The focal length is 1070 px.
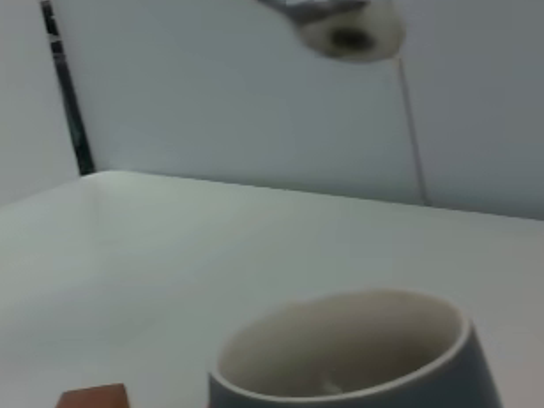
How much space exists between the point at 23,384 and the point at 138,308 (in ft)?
0.325

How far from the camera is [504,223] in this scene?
66.6 cm

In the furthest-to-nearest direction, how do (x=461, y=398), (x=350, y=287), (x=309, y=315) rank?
(x=350, y=287), (x=309, y=315), (x=461, y=398)

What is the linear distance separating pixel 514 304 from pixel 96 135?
57.4 cm

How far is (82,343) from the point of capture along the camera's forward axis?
60.6 centimetres

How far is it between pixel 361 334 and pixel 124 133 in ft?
2.202

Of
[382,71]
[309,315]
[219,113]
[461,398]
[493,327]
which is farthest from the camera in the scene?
[219,113]

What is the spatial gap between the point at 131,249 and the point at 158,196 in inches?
5.48

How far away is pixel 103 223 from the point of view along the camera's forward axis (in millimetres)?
851

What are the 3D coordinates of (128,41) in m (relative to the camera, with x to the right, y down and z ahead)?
(-0.127, -0.144, 0.935)

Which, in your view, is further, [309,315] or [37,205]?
[37,205]

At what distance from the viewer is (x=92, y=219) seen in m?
0.870

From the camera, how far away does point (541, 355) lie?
0.490m

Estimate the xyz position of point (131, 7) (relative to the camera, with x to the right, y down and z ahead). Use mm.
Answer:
(-121, -170, 915)

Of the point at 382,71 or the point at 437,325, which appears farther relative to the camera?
the point at 382,71

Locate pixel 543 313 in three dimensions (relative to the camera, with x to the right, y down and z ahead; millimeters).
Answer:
(129, 52, 531)

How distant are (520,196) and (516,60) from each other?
8.7cm

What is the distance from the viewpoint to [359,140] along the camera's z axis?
764mm

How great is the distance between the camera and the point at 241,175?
882 millimetres

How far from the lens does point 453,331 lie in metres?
0.325

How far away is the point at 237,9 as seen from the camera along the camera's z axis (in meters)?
0.814

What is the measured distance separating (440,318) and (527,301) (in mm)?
230

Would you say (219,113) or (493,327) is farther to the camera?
(219,113)
